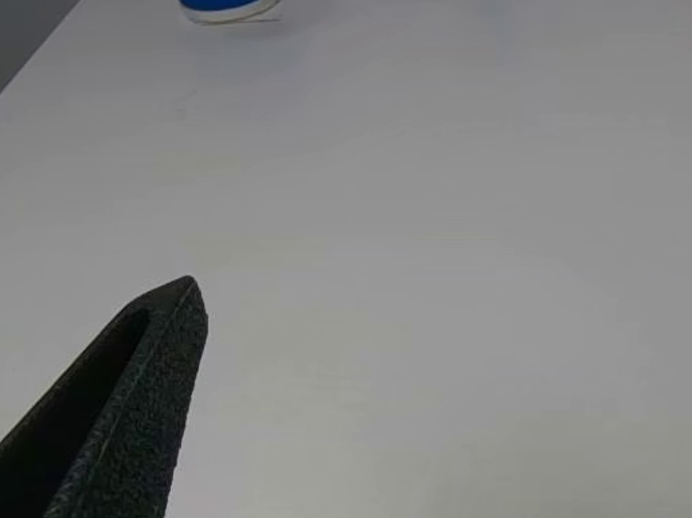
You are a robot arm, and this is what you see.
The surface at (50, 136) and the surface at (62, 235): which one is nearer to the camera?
The surface at (62, 235)
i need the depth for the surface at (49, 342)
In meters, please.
0.353 m
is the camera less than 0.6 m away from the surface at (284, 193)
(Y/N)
Y
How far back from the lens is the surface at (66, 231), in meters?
0.411 m
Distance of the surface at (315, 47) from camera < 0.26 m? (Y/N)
N
